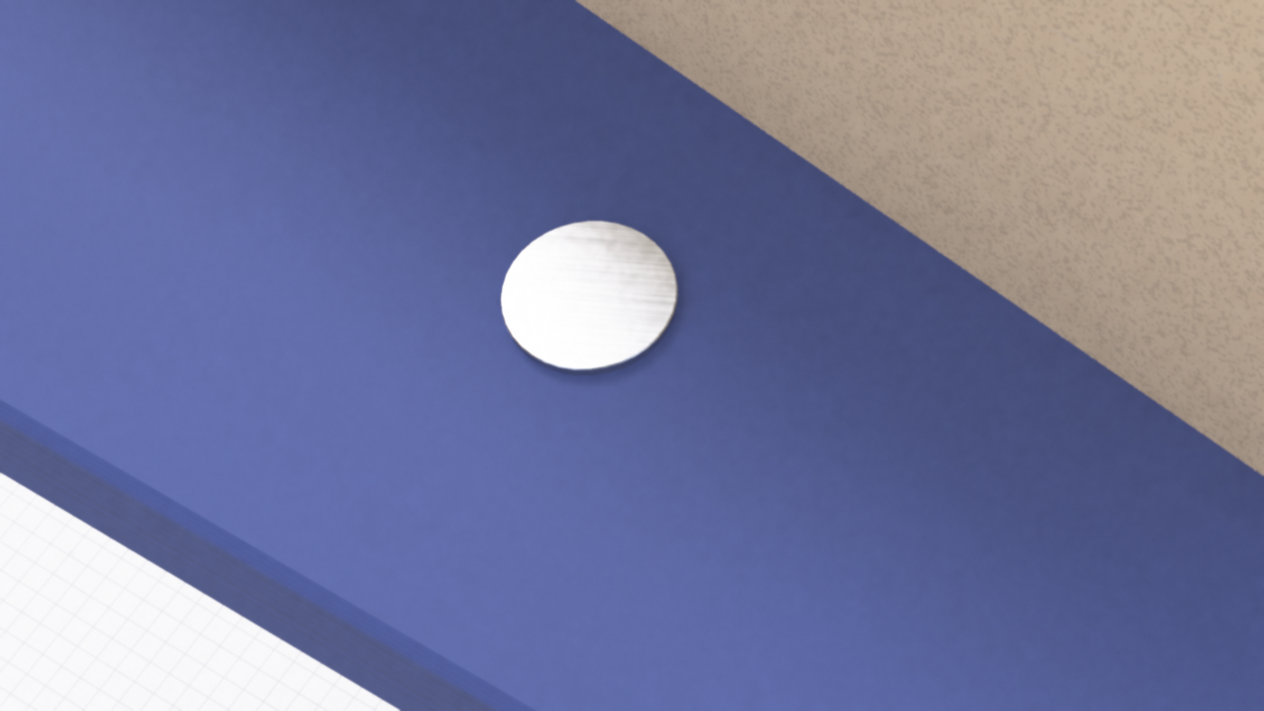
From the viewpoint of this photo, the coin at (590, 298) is 14.2 inches away.
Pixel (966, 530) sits 13.3 inches from the camera.
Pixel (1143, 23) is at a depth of 11.3 inches.
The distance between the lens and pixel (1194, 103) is 11.4 inches.
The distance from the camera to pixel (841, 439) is 13.7 inches.
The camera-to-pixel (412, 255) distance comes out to 14.6 inches.
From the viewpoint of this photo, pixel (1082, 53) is 11.8 inches away.
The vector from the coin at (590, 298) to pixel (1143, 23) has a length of 4.1 inches.
